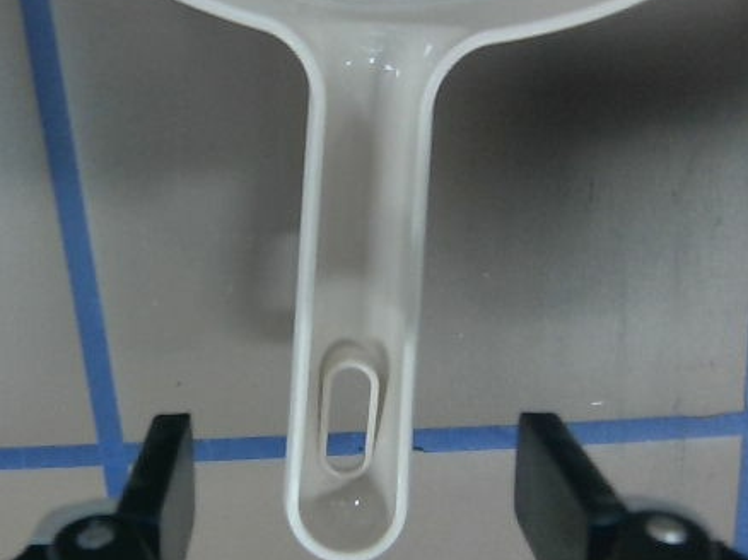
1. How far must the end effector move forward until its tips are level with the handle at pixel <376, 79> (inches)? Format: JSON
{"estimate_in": 2.3}
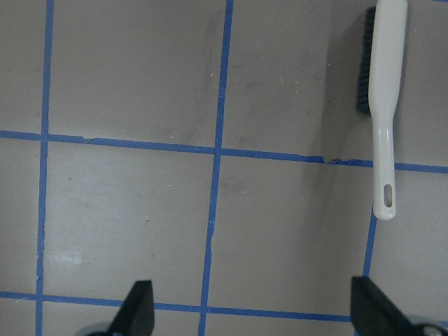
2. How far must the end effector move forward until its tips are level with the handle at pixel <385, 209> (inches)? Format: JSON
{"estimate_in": 8.9}
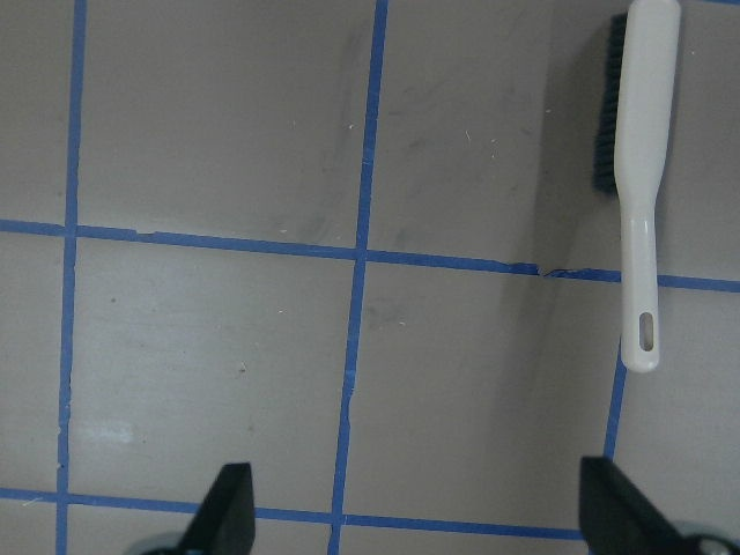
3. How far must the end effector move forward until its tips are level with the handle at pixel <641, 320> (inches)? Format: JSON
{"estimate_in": 8.9}
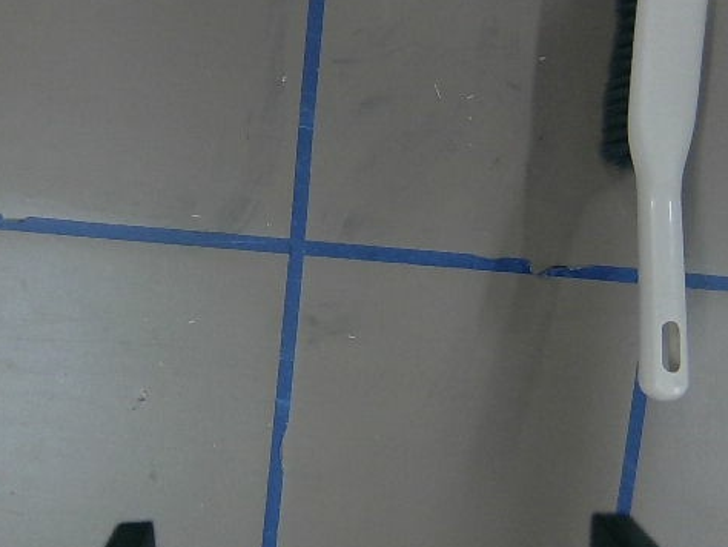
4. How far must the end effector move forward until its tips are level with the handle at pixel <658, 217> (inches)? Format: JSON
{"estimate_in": 9.8}
